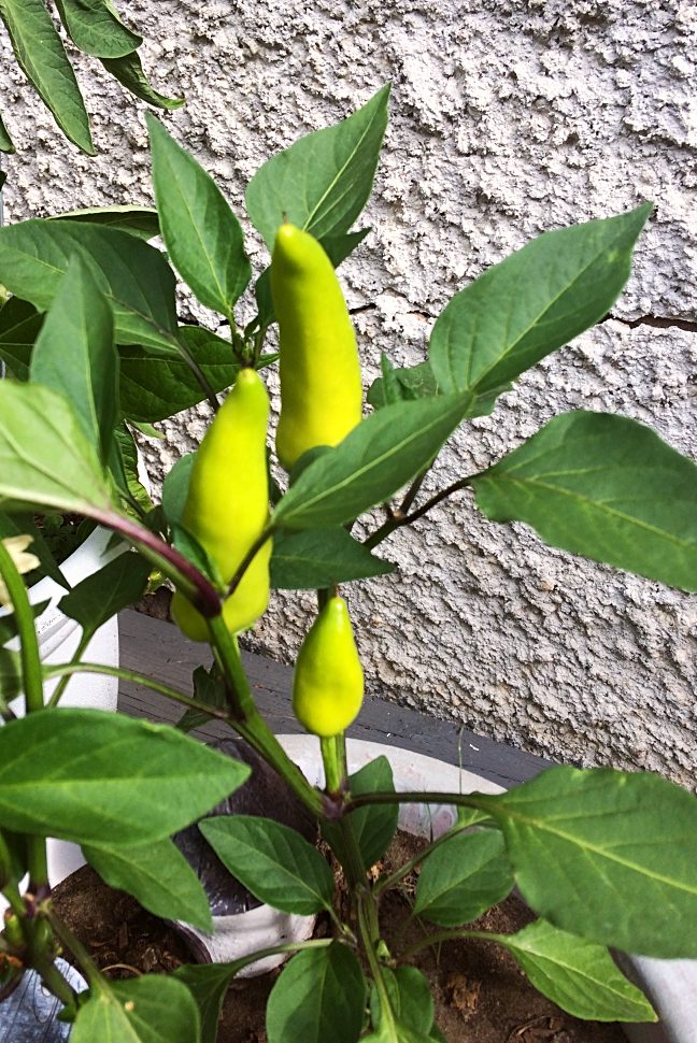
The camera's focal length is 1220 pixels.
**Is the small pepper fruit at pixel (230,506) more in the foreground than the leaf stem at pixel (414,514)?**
yep

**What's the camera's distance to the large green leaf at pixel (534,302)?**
0.353 meters

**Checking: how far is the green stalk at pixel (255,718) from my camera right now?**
0.370 meters

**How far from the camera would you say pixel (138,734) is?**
0.295 meters

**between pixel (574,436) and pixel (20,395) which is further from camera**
pixel (574,436)

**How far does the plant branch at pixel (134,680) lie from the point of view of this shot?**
0.359 meters

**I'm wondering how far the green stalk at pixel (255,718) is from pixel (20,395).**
0.137 meters

